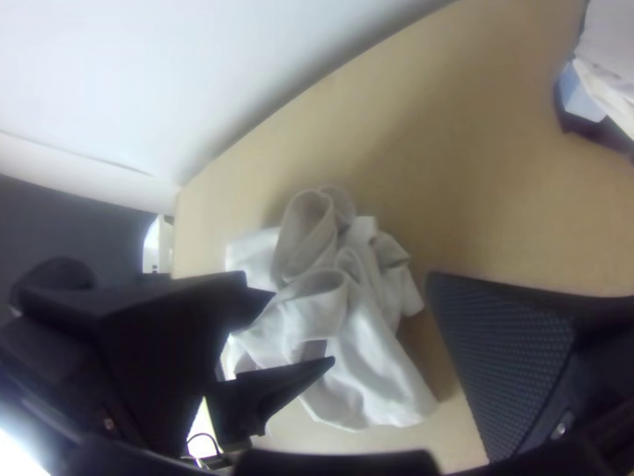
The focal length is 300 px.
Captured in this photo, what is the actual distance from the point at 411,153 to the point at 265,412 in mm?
267

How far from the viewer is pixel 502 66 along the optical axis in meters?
0.216

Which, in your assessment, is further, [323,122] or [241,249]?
[323,122]

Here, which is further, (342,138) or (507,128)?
(342,138)

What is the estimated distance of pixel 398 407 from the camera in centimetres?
23.2

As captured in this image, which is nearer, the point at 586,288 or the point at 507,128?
the point at 586,288

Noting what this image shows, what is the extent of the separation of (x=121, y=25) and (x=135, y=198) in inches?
45.24

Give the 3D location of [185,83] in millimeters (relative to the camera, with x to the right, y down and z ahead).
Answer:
(-324, -358, 607)

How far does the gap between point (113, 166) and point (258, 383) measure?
120.4 cm

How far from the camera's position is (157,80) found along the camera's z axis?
0.584 metres

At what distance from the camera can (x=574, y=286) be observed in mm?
166

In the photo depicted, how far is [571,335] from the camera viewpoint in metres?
0.038

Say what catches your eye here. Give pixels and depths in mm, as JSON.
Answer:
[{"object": "shirt", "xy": [374, 353], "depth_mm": 213}]

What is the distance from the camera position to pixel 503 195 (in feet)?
0.713

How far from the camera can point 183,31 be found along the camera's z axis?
449 millimetres

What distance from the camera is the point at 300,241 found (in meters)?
0.223

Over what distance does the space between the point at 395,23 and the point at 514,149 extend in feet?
1.339

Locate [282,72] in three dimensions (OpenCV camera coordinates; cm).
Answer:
(-8.3, -36.4, 60.0)
